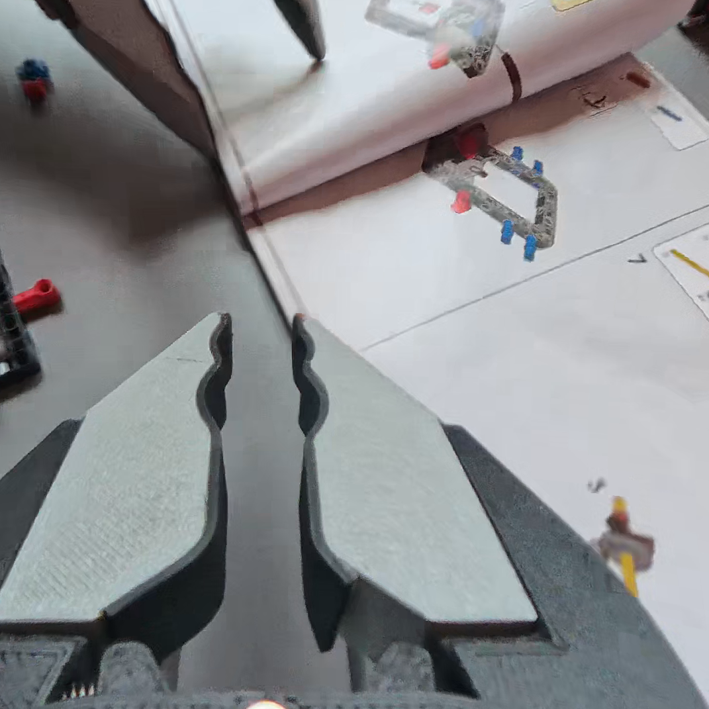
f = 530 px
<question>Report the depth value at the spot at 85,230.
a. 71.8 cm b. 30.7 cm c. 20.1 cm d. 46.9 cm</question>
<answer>c</answer>
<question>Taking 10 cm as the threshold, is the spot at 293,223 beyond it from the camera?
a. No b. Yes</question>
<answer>b</answer>
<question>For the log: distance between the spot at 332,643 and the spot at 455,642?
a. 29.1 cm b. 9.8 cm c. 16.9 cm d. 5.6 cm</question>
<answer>b</answer>
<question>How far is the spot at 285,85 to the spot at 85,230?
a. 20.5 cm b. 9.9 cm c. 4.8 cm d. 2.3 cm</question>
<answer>b</answer>
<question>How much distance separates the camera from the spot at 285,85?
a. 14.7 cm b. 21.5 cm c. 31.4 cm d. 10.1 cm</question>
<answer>b</answer>
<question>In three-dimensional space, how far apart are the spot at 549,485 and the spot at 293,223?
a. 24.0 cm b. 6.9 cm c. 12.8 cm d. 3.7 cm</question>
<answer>c</answer>
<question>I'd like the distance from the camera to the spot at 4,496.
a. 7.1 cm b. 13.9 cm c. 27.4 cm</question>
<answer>a</answer>
